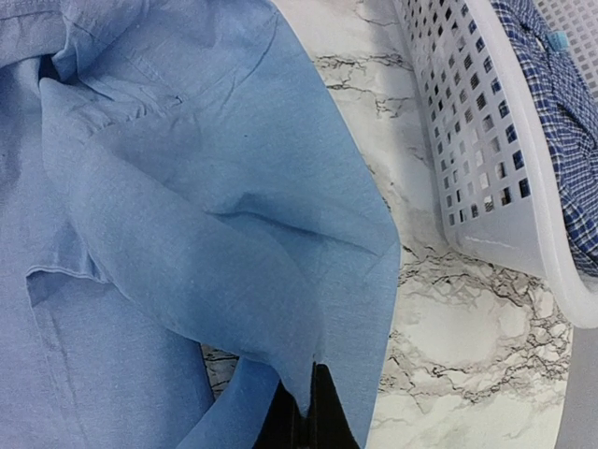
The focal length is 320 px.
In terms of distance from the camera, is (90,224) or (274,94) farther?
(274,94)

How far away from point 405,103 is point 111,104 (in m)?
0.18

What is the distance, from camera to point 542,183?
0.08 metres

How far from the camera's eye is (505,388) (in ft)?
0.58

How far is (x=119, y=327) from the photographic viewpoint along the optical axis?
0.420 ft

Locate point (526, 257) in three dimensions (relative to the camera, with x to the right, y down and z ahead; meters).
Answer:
(0.090, 0.014, 0.100)

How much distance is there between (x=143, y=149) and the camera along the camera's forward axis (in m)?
0.13

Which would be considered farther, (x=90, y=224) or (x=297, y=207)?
(x=297, y=207)

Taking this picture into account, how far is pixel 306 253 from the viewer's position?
146 mm

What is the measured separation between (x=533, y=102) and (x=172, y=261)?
13.8 cm

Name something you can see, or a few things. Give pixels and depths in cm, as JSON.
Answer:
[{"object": "blue checked cloth", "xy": [552, 112], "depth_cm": 15.5}, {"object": "basket wall", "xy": [467, 169], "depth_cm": 13.9}]

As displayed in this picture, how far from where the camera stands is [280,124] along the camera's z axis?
0.15 metres

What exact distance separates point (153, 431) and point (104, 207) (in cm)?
10.6

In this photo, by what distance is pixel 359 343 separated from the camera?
151 mm

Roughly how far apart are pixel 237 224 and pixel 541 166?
0.395ft

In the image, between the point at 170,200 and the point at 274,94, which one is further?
the point at 274,94

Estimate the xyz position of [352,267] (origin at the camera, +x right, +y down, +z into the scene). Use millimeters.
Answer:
(30, 22, 154)

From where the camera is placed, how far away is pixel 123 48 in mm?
141
